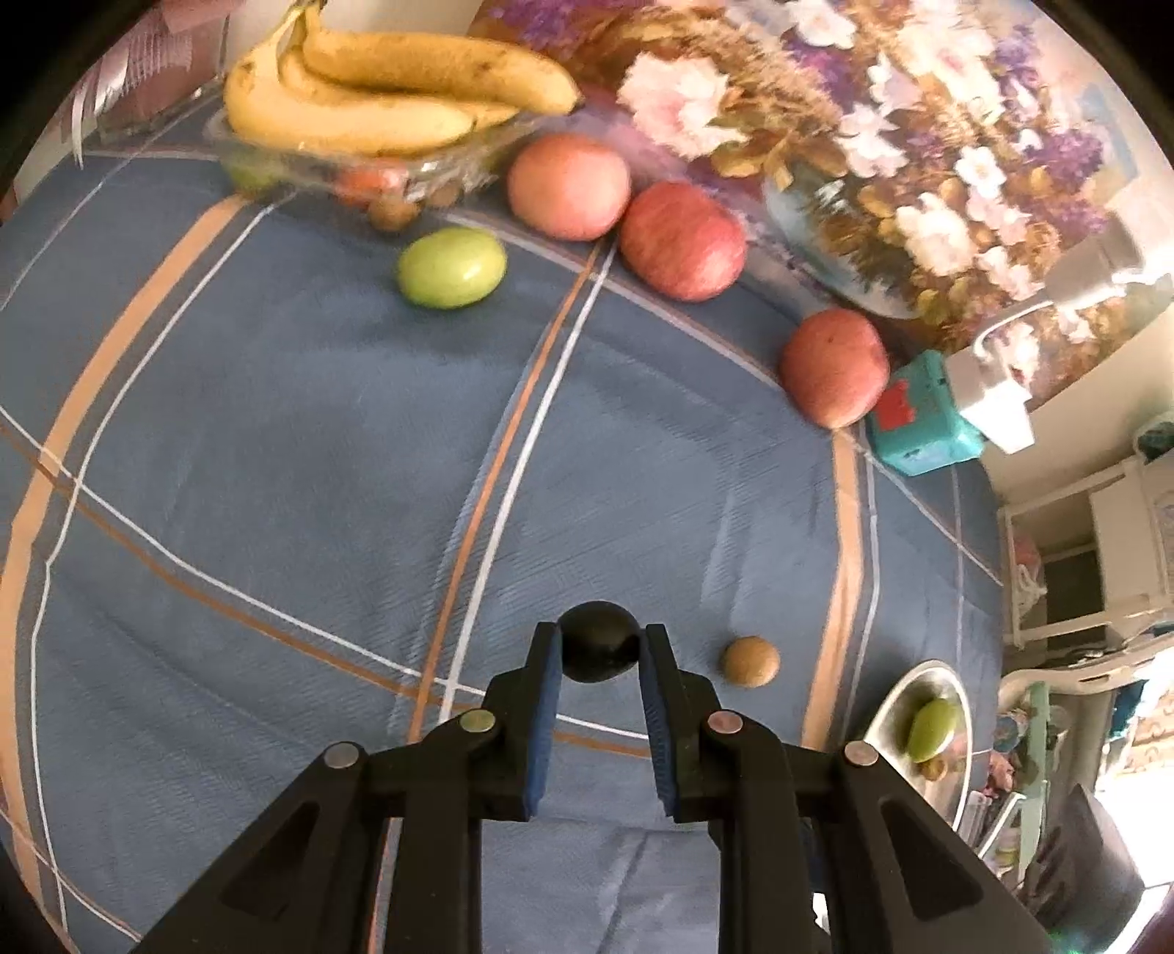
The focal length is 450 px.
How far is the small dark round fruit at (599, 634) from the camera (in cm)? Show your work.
Physical size ≈ 2.3 cm
Opposite edges: (596, 601), (605, 680)
Size in pixels = √((605 − 596)² + (680 − 601)²) = 80 px
Distance = focal length × physical size ÷ size in pixels = 450 × 2.3 ÷ 80 = 12.9 cm
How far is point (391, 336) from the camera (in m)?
0.175
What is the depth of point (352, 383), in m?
0.164
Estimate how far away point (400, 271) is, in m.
0.166
